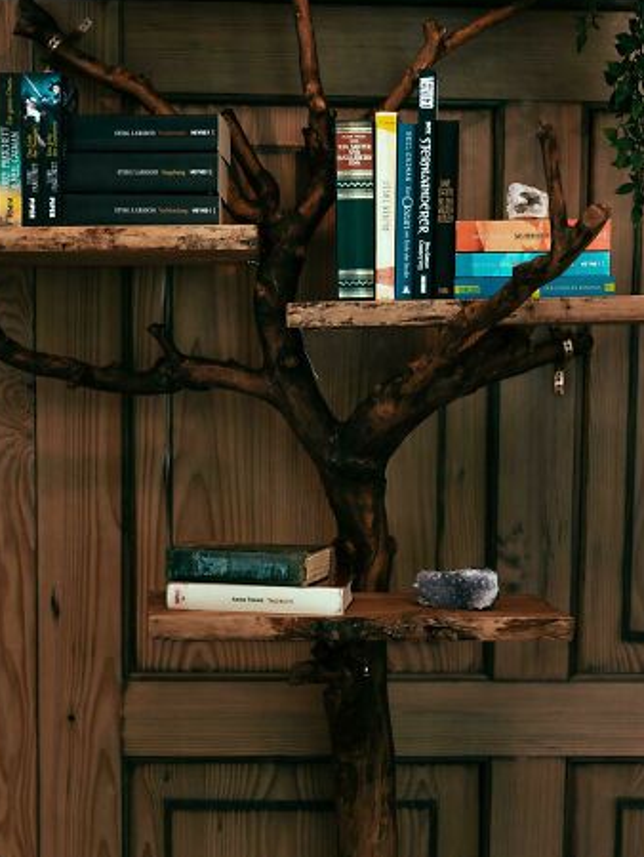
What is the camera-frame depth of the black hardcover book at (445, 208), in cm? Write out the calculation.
Edges: (447, 120), (444, 298)
Actual size parallel to the image plane ≈ 22.4 cm
Size in the image = sqrt((447 - 444)^2 + (298 - 120)^2) = 178 px
Focal length ≈ 1550 px
Distance from the camera = focal length * actual size / size in the image = 1550 * 22.4 / 178 = 195.1 cm
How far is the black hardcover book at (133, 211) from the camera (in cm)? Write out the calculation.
Edges: (62, 210), (222, 213)
Actual size parallel to the image plane ≈ 19.7 cm
Size in the image = sqrt((222 - 62)^2 + (213 - 210)^2) = 160 px
Distance from the camera = focal length * actual size / size in the image = 1550 * 19.7 / 160 = 190.8 cm
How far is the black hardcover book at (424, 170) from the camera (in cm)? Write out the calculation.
Edges: (427, 70), (422, 300)
Actual size parallel to the image plane ≈ 28.8 cm
Size in the image = sqrt((427 - 422)^2 + (300 - 70)^2) = 230 px
Distance from the camera = focal length * actual size / size in the image = 1550 * 28.8 / 230 = 194.1 cm
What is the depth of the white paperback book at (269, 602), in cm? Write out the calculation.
Edges: (165, 599), (350, 602)
Actual size parallel to the image plane ≈ 23.2 cm
Size in the image = sqrt((350 - 165)^2 + (602 - 599)^2) = 185 px
Distance from the camera = focal length * actual size / size in the image = 1550 * 23.2 / 185 = 194.4 cm
